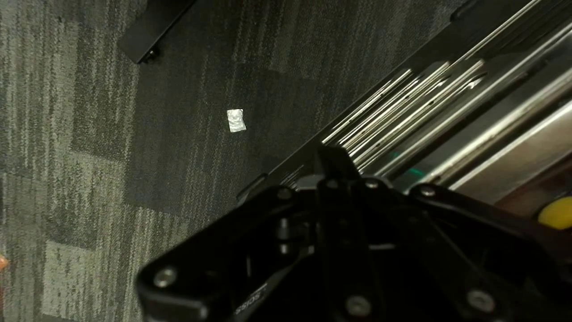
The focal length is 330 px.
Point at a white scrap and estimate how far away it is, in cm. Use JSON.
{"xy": [236, 120], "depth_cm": 106.2}
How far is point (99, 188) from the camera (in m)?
1.140
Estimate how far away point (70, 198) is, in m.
1.160
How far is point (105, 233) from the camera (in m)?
1.169
